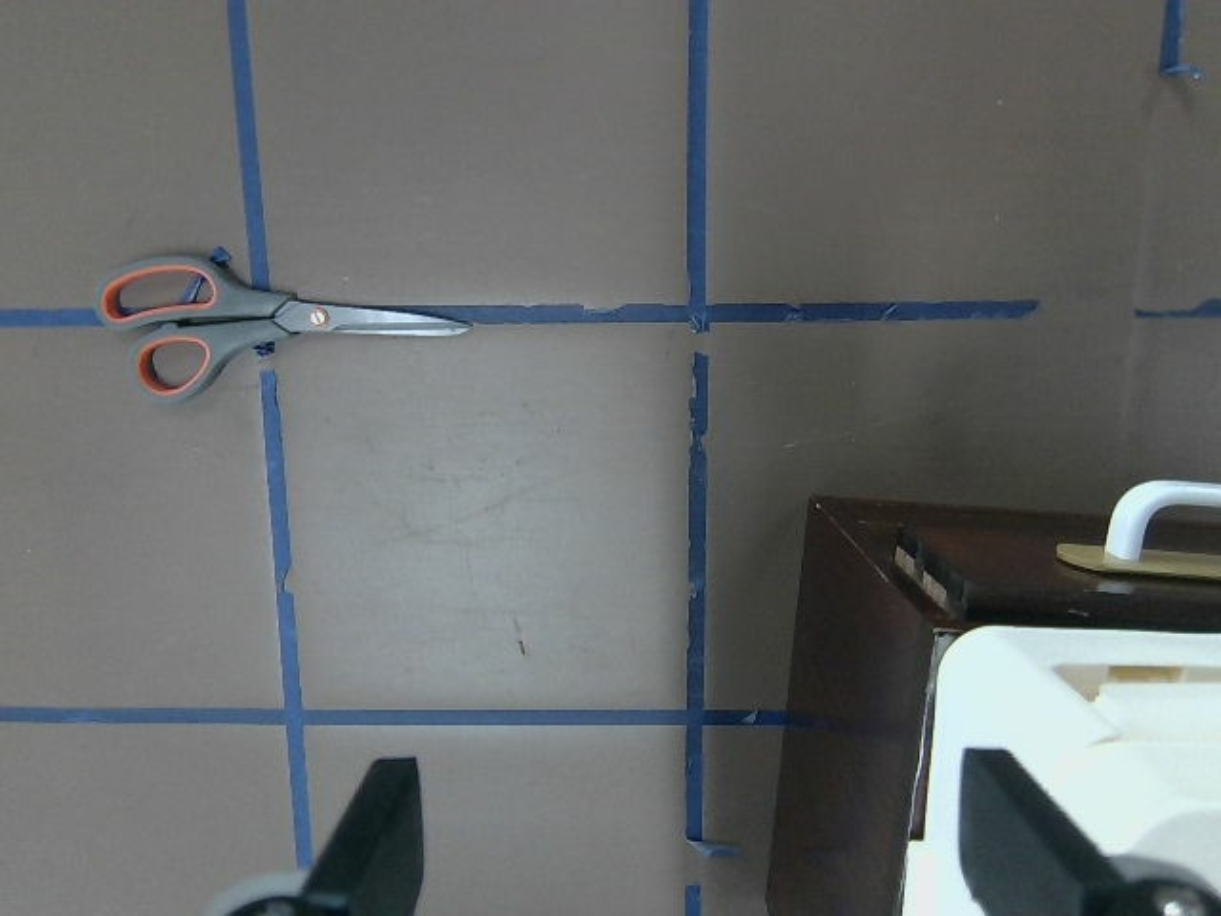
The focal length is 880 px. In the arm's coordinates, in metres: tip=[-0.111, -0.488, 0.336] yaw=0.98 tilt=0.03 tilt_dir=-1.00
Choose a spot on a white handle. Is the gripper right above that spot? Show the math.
White handle: at (1147, 497)
Spot straight below the gripper: (648, 479)
Gap right in the picture ~ 0.204 m
Gap up in the picture ~ 0.008 m (as if seen from straight overhead; perspective puts the point's pixel below the landing spot)
Picture right, in the arm's axes = (cos(yaw), sin(yaw)) = (cos(0.98), sin(0.98)) = (0.557, 0.830)
Picture up, in the arm's axes = (-sin(yaw), cos(yaw)) = (-0.830, 0.557)
Move = gap right * picture right + gap up * picture up = 0.204 * (0.557, 0.830) + 0.008 * (-0.830, 0.557) = (0.107, 0.174) m
New position = tip + move = (-0.111, -0.488) + (0.107, 0.174) = (-0.004, -0.314) m
Length of the move = sqrt(0.107**2 + 0.174**2) = 0.204 m
Lined up (within 0.02 m)? 0.204 >= 0.02, so no
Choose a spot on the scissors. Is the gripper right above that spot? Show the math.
Scissors: at (235, 315)
Spot straight below the gripper: (648, 479)
Gap right in the picture ~ -0.222 m
Gap up in the picture ~ 0.096 m
Picture right, in the arm's axes = (cos(yaw), sin(yaw)) = (cos(0.98), sin(0.98)) = (0.557, 0.830)
Picture up, in the arm's axes = (-sin(yaw), cos(yaw)) = (-0.830, 0.557)
Move = gap right * picture right + gap up * picture up = -0.222 * (0.557, 0.830) + 0.096 * (-0.830, 0.557) = (-0.203, -0.131) m
New position = tip + move = (-0.111, -0.488) + (-0.203, -0.131) = (-0.314, -0.619) m
Length of the move = sqrt((-0.203)**2 + (-0.131)**2) = 0.242 m
Lined up (within 0.02 m)? 0.242 >= 0.02, so no
